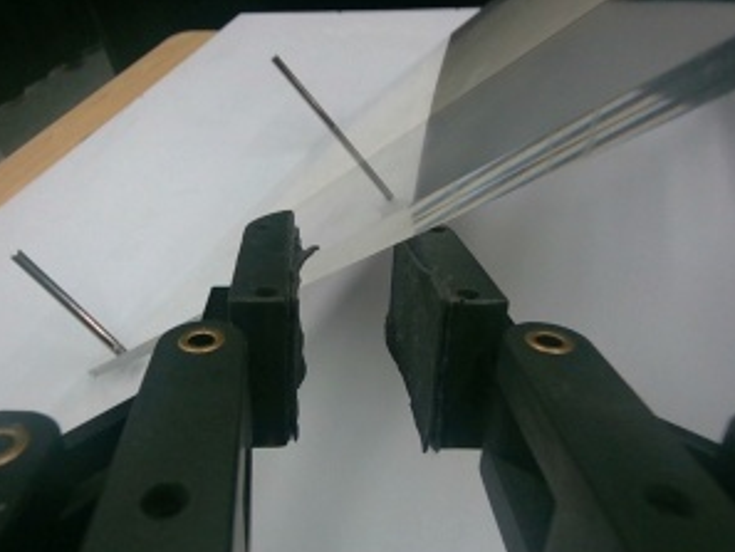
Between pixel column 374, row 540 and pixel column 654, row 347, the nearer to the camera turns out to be pixel column 374, row 540.
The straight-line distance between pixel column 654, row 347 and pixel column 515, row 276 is 69 millimetres.
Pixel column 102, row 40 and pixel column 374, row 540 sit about 1566 millimetres from each other.
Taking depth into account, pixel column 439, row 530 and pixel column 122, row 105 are 506 millimetres apart.
